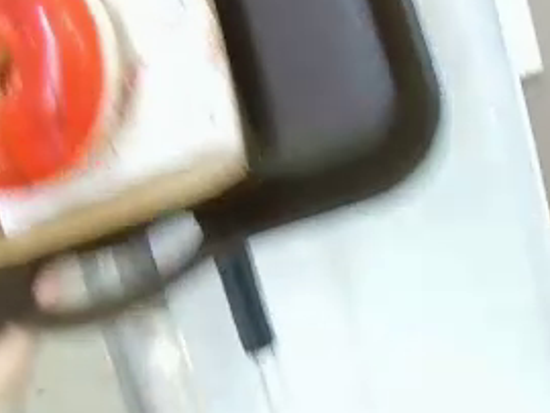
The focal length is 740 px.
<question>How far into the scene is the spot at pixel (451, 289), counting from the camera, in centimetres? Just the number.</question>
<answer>47</answer>
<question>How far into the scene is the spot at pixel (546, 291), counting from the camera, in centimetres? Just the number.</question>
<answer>45</answer>
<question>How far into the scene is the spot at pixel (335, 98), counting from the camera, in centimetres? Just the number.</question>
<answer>25</answer>
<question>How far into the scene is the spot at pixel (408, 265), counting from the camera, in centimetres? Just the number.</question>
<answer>48</answer>
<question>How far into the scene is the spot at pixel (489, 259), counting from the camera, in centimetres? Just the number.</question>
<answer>46</answer>
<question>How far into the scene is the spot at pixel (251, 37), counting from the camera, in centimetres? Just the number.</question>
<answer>26</answer>
